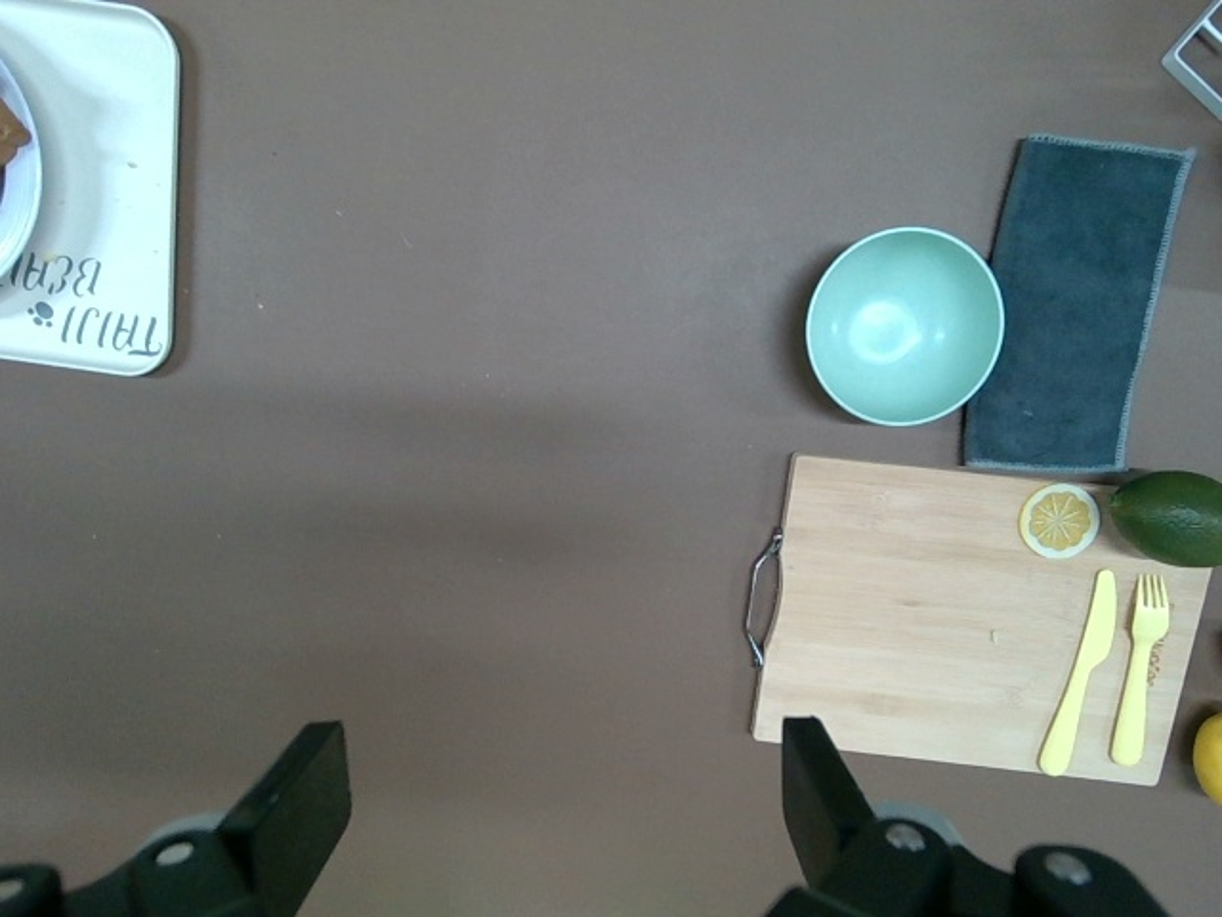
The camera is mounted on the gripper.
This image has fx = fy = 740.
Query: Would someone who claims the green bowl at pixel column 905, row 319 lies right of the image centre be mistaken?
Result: no
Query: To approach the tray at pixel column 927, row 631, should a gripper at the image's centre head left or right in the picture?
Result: right
